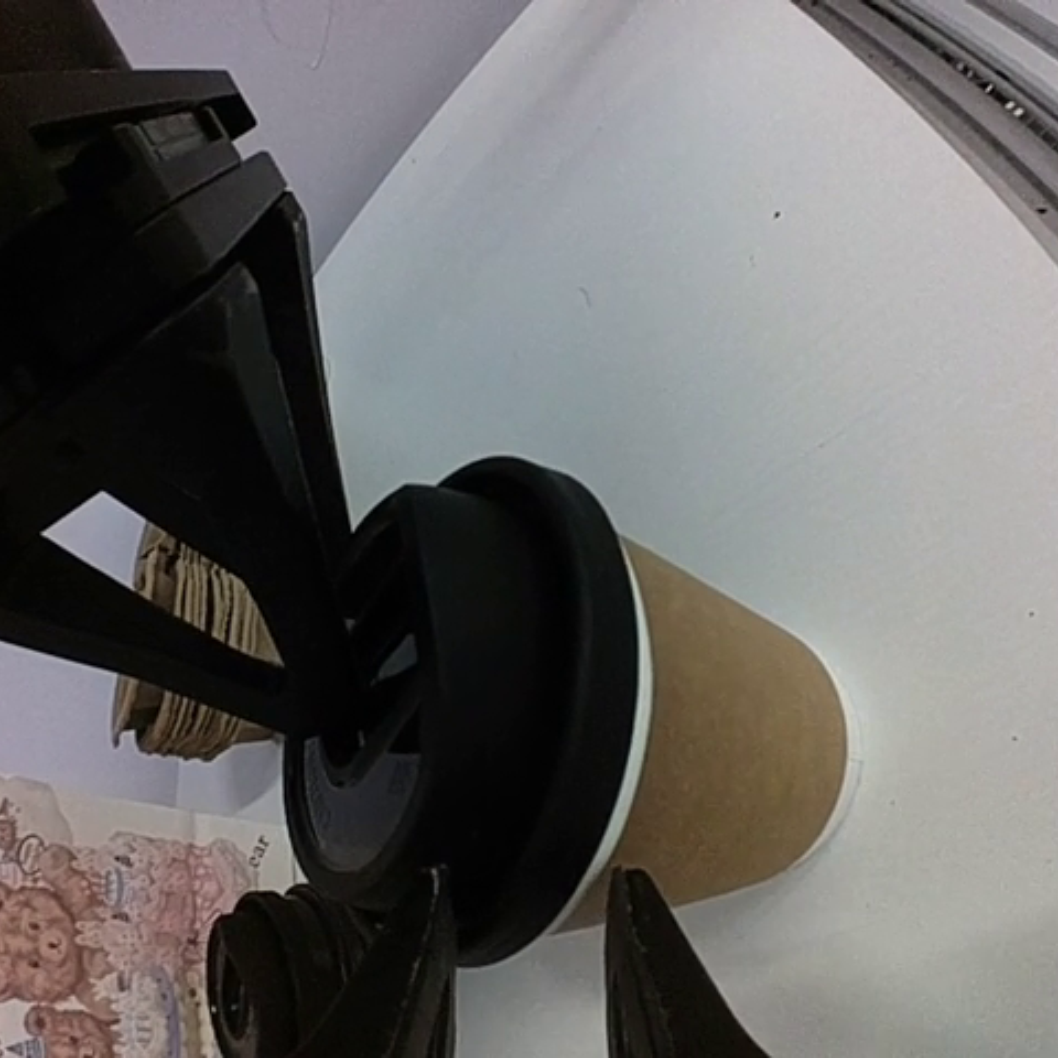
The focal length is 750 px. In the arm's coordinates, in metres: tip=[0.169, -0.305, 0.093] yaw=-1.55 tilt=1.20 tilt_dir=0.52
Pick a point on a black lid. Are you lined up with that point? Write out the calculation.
Black lid: pixel (494, 686)
Spot straight below the gripper: (534, 904)
Offset right in the image ≈ 0.010 m (measured parallel to the ground, though from here the point appears left of the landing spot)
Offset up in the image ≈ 0.028 m
Image right, in the arm's axes = (cos(yaw), sin(yaw)) = (cos(-1.55), sin(-1.55)) = (0.021, -1.000)
Image up, in the arm's axes = (-sin(yaw), cos(yaw)) = (1.000, 0.021)
Move = offset right * image right + offset up * image up = 0.010 * (0.021, -1.000) + 0.028 * (1.000, 0.021) = (0.028, -0.009) m
Goal = tip + move = (0.169, -0.305) + (0.028, -0.009) = (0.197, -0.314) m
Length of the move = sqrt(0.028^2 + (-0.009)^2) = 0.029 m
Lined up (within 0.02 m)? 0.029 >= 0.02, so no
